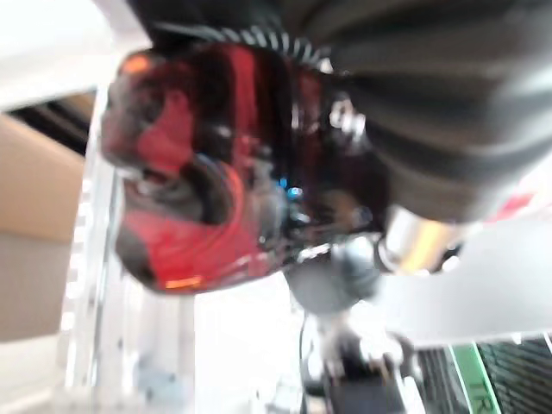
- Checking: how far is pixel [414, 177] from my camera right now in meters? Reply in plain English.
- It's 0.067 meters away.
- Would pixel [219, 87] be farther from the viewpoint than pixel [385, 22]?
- Yes
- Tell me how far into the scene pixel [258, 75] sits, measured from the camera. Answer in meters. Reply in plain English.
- Maybe 0.078 meters.
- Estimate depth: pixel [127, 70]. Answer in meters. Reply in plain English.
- Approximately 0.075 meters.
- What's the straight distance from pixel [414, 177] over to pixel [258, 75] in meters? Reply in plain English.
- Approximately 0.051 meters.
